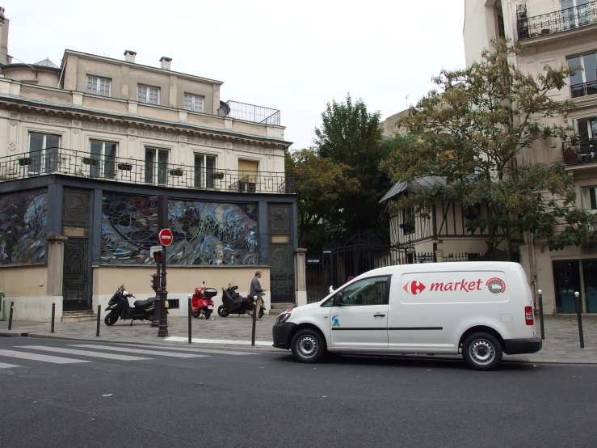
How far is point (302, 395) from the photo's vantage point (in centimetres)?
668

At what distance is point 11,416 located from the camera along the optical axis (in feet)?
17.9

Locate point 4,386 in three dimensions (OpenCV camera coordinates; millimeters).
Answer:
(-3863, 2128, 6953)

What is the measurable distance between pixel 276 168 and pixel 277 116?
10.00 ft

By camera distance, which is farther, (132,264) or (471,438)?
(132,264)

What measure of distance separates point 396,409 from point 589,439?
6.28 ft

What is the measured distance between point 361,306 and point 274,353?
8.42 ft

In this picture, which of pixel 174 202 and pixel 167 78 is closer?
pixel 174 202

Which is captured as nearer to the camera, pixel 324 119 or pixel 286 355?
pixel 286 355

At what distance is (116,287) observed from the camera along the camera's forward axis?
20.7 m

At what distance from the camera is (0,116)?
865 inches

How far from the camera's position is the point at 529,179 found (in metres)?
20.1

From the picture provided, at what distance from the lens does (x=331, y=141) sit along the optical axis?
34.9 meters

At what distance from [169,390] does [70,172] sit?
60.7ft

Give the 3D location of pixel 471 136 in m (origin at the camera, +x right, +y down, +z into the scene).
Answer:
(6.81, -3.45, 20.84)

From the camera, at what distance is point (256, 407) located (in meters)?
5.96

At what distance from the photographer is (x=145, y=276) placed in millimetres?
21594

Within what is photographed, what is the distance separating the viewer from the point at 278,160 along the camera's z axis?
2883 cm

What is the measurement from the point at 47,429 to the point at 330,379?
4129 millimetres

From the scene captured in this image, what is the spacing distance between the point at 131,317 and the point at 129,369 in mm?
9419

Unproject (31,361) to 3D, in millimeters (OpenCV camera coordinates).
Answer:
(-4714, 2421, 9359)

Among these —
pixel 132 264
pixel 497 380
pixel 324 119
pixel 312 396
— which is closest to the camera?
pixel 312 396

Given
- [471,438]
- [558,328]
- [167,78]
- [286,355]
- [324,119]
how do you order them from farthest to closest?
[324,119], [167,78], [558,328], [286,355], [471,438]
